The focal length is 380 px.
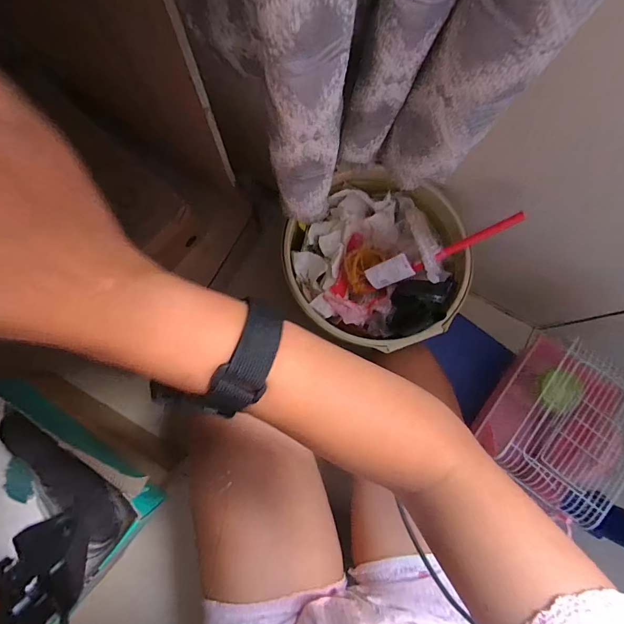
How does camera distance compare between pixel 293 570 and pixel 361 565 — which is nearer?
pixel 293 570

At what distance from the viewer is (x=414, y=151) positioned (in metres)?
0.252

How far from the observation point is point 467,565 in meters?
0.192

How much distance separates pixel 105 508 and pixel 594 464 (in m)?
0.710

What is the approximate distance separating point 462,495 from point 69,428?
620 millimetres

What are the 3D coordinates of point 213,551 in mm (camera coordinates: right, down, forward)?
(-118, 289, 438)

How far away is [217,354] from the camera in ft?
0.631

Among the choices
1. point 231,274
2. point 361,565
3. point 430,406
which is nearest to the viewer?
point 430,406

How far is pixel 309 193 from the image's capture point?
245mm

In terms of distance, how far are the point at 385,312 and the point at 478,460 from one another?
32.5cm

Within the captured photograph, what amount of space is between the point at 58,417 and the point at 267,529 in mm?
390

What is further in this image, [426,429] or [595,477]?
[595,477]

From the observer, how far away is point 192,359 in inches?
7.43

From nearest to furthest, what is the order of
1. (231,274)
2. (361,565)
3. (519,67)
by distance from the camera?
(519,67) → (361,565) → (231,274)

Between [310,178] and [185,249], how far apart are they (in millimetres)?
472

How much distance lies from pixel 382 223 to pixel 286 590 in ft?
1.601

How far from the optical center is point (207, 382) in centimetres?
19.3

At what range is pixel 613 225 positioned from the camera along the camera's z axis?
672 millimetres

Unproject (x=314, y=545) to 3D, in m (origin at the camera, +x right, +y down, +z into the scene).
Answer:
(0.003, 0.293, 0.453)

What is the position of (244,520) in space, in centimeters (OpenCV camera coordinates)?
(-7.9, 24.6, 43.2)

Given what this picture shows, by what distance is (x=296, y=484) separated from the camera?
1.495 ft

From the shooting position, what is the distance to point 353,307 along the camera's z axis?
1.721 feet

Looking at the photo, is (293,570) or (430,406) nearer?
(430,406)
